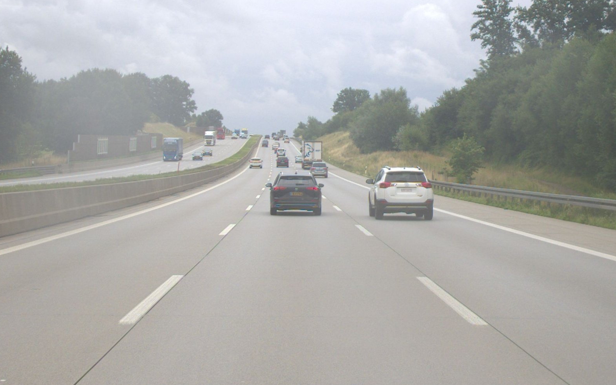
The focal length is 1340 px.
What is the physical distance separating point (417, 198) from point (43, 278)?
22646mm

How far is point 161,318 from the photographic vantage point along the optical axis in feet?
44.3

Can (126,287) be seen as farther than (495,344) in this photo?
Yes

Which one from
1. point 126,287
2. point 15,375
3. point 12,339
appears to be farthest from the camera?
point 126,287

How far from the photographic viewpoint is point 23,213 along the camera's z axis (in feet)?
103

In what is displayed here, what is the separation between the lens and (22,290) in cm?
1673

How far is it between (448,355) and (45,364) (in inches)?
130

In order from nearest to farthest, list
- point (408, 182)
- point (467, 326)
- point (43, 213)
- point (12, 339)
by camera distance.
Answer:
point (12, 339) → point (467, 326) → point (43, 213) → point (408, 182)

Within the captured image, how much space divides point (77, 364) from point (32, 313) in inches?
147

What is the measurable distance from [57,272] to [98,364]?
9224 millimetres

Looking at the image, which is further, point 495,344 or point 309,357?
point 495,344

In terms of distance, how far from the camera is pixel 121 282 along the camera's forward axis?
58.7ft

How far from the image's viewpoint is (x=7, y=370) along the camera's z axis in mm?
10057

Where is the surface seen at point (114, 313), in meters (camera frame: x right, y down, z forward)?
(-2.07, 1.28, 14.28)

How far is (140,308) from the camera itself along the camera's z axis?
1463 centimetres

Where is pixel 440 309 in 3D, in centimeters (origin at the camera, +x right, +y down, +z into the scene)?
(147, 130, 1489)

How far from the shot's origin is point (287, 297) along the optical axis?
52.4 ft

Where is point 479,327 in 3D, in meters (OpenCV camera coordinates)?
(1.69, 1.33, 13.15)

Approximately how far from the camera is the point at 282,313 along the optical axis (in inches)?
561

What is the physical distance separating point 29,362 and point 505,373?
374 cm

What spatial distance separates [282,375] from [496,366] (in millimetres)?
1767

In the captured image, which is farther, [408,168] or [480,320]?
[408,168]

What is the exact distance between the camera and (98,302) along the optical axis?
1528 centimetres
